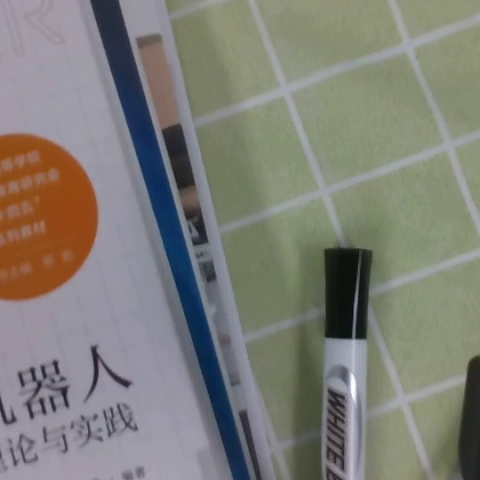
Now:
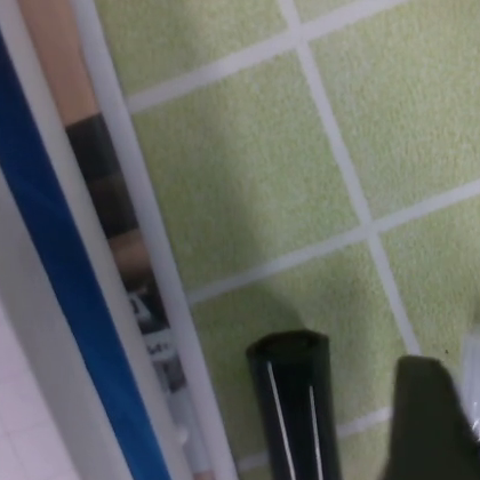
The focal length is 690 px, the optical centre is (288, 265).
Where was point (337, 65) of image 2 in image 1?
[306, 104]
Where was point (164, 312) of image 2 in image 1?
[205, 234]
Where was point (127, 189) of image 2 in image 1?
[191, 162]
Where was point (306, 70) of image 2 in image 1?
[289, 106]
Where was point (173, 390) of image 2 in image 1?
[208, 281]
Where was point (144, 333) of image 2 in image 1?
[195, 239]
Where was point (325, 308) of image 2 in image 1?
[298, 237]
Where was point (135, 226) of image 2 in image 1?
[193, 184]
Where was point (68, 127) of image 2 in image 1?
[164, 125]
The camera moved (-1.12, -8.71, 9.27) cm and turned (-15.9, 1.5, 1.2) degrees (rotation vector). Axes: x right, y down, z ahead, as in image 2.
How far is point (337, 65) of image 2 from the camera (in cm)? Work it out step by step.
Same point in image 1: (306, 104)
Lens distortion: small
Without the rotation = (306, 104) rotated by (15.9, -1.5, -1.2) degrees = (283, -118)
Parallax in y = -118 - 65 = -183 px
Pixels from centre = -118 - 265 = -383 px
Depth = (focal length · move down - pixels from centre · move ahead) / parallax = (690 · (-8.71) - (-383) · 9.27) / (-183) = (-6009.9 - (-3550.41)) / (-183) = -2459.49 / (-183) = 13.4 cm
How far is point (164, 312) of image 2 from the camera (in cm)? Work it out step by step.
Same point in image 1: (205, 234)
Lens distortion: small
Without the rotation = (205, 234) rotated by (15.9, -1.5, -1.2) degrees = (179, 36)
Parallax in y = 36 - 312 = -276 px
Pixels from centre = 36 - 265 = -229 px
Depth = (focal length · move down - pixels from centre · move ahead) / parallax = (690 · (-8.71) - (-229) · 9.27) / (-276) = (-6009.9 - (-2122.83)) / (-276) = -3887.07 / (-276) = 14.1 cm
